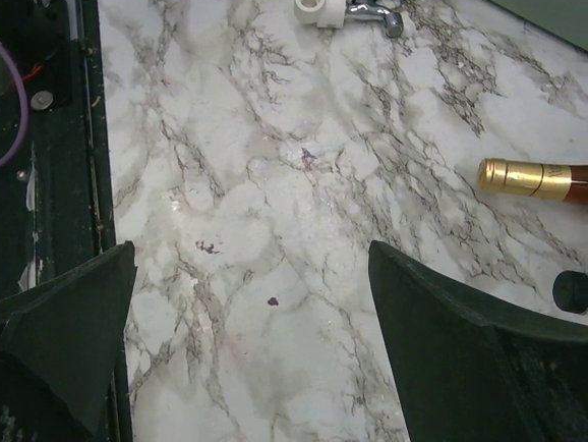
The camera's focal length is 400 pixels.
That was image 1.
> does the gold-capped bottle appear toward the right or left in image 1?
right
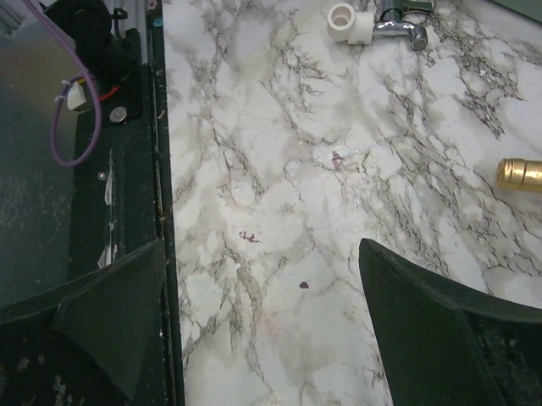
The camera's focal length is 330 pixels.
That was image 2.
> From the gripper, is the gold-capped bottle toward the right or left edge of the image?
right
